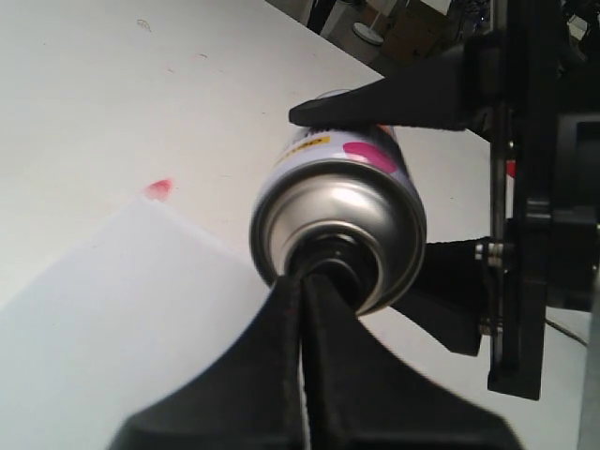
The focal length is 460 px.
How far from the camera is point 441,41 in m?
3.251

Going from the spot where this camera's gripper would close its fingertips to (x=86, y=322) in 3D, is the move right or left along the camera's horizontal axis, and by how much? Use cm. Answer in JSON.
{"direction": "left", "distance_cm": 11.5}

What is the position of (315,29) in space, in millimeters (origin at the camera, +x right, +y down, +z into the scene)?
(38, -393, 1046)

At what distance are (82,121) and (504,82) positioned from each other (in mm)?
316

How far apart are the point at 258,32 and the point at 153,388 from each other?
1.708ft

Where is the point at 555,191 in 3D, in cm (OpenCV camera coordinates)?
(7.9, -0.4, 14.3)

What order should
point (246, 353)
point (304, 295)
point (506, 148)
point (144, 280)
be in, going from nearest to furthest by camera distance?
point (246, 353) → point (304, 295) → point (506, 148) → point (144, 280)

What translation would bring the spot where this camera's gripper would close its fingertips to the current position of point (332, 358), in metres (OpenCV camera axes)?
(0.004, -0.006, -0.042)

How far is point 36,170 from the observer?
31.0cm

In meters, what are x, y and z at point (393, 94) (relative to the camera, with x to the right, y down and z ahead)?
(0.033, -0.038, 0.161)

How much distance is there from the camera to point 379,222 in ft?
0.457

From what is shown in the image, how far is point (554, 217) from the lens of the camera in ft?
0.464

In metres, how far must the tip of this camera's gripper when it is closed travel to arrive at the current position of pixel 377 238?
0.037

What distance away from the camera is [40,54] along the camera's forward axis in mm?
398

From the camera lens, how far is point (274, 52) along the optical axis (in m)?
0.617

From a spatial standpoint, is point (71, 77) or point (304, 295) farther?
point (71, 77)

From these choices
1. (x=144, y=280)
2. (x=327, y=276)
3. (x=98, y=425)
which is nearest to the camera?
(x=327, y=276)

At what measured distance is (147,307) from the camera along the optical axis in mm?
269

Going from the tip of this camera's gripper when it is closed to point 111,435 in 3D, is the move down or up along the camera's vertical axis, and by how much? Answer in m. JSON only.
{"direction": "down", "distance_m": 0.076}

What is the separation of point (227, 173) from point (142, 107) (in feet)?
0.320

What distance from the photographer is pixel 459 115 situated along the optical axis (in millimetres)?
155

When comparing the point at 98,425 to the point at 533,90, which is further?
the point at 98,425

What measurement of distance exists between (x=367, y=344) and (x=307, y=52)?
0.632m

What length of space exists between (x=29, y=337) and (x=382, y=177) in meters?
0.199

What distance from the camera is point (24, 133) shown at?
1.077ft

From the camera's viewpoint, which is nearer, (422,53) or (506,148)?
(506,148)

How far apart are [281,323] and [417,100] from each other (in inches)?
3.96
